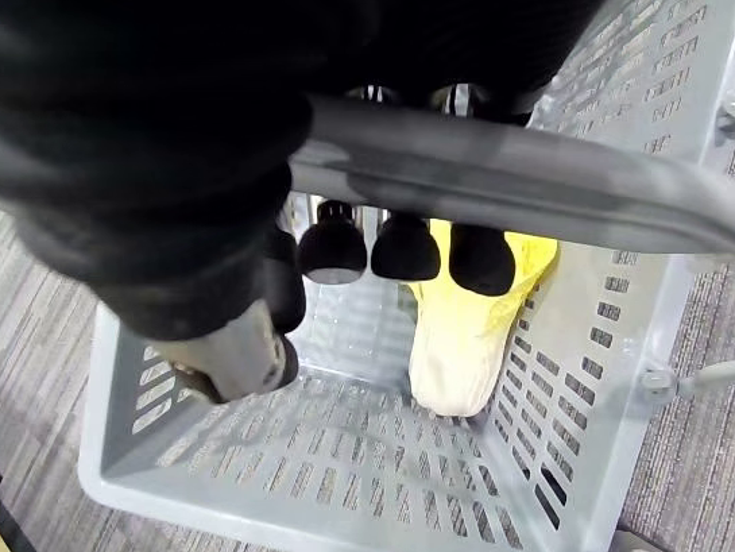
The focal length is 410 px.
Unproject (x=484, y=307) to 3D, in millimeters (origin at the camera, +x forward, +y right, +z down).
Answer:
(317, 89, 23)

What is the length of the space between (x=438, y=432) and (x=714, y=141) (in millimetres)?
250

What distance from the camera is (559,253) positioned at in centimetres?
28.9

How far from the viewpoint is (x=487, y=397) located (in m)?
0.335

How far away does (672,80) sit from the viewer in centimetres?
20.2

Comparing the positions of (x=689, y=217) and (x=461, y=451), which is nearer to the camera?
(x=689, y=217)

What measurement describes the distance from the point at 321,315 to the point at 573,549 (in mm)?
275

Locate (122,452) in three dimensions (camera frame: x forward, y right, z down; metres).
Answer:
(0.211, -0.133, 0.096)

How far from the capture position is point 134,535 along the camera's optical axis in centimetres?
57.1

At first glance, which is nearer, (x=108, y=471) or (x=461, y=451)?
(x=108, y=471)

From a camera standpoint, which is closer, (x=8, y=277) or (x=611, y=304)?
(x=611, y=304)

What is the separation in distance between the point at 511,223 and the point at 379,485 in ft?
0.698

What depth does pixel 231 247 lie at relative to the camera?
6.0cm

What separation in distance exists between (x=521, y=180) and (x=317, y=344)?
1.173ft

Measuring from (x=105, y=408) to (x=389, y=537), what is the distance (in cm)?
16.0

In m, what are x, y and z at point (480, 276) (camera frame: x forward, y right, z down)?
(0.112, 0.030, 0.000)

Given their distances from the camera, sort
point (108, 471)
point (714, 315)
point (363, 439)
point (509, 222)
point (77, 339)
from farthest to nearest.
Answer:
point (77, 339) → point (714, 315) → point (363, 439) → point (108, 471) → point (509, 222)

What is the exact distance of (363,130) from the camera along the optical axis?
69mm

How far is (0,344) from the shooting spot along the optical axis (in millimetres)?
737

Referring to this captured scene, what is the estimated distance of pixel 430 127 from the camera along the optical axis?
0.232 feet

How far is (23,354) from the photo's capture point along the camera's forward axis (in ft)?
2.346

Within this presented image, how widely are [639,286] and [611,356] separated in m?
0.037

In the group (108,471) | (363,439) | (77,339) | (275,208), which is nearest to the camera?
(275,208)
